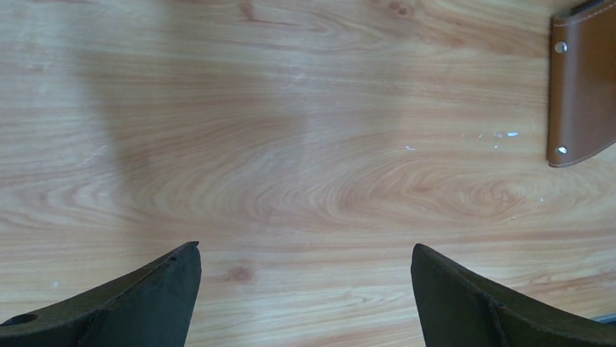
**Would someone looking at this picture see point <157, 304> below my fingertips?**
yes

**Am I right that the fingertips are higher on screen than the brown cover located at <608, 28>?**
no

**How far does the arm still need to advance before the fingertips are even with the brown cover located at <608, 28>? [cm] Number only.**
12.3

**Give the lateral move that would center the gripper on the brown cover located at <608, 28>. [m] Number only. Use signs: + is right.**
+0.167

